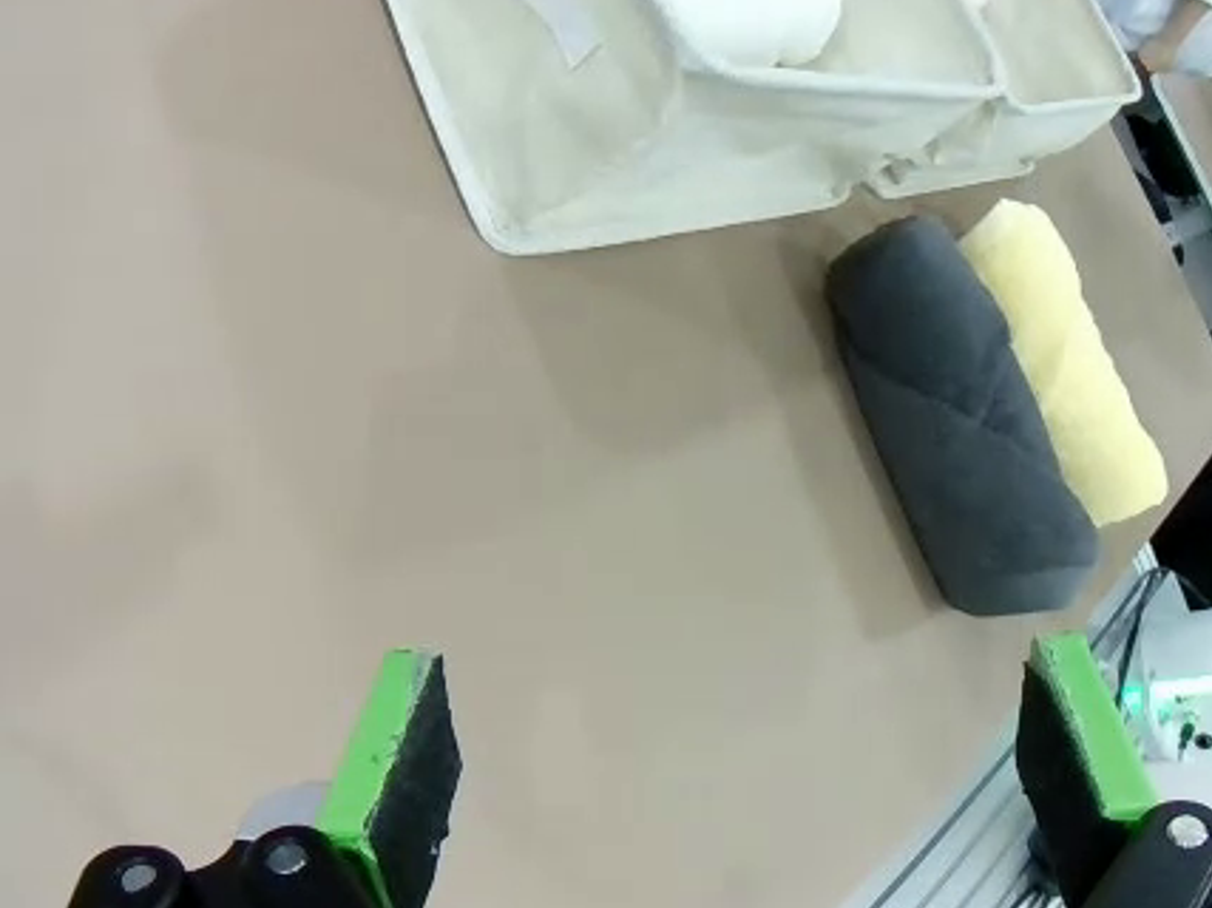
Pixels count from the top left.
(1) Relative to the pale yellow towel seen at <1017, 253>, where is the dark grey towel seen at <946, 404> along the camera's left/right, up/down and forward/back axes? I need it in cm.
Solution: Left 7.6 cm, then down 9.4 cm, then back 12.5 cm
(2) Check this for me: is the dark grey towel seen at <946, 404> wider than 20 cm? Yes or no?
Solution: No
